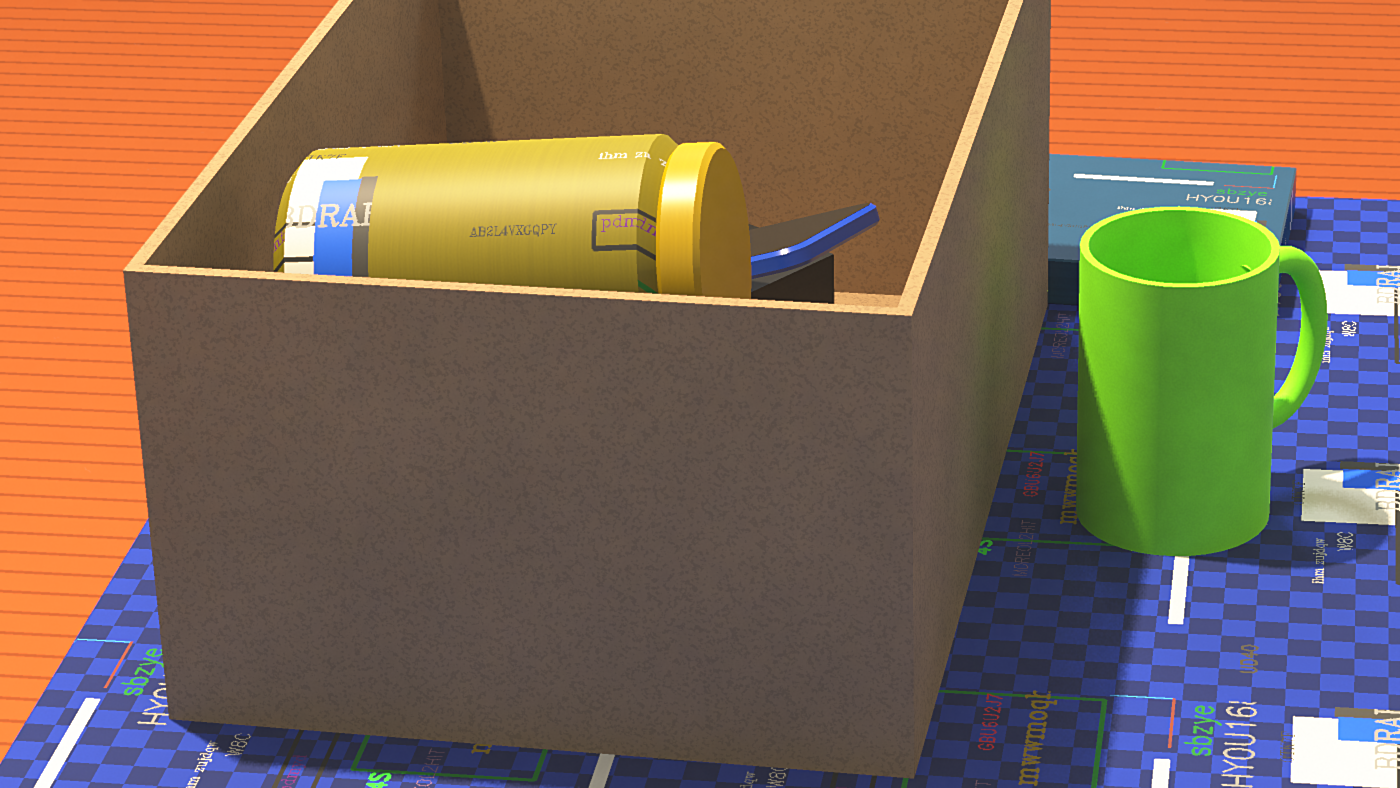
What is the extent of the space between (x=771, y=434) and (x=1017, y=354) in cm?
29.8

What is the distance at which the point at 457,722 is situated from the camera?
1325mm

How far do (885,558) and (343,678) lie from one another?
0.645 feet

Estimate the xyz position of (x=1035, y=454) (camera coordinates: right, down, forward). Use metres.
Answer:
(0.130, 0.023, 1.510)

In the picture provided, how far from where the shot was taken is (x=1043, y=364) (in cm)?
158.1

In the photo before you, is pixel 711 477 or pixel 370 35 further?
pixel 370 35

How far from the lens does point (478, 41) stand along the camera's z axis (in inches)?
63.99

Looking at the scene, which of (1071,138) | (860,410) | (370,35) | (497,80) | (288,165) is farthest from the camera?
(1071,138)

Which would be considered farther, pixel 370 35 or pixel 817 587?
pixel 370 35

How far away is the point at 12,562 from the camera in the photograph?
292.4cm

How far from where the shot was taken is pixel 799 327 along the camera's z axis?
1234mm

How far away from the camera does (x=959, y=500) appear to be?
1375 millimetres

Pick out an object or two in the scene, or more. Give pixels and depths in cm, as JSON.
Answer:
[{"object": "mug", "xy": [1185, 376], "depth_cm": 140.0}]

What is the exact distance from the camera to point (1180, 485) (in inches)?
55.89

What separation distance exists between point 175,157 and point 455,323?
7.934ft

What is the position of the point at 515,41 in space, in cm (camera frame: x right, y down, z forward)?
(-7.7, -14.7, 162.2)

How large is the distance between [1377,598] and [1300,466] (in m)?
0.106

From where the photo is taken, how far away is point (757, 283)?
4.981 ft
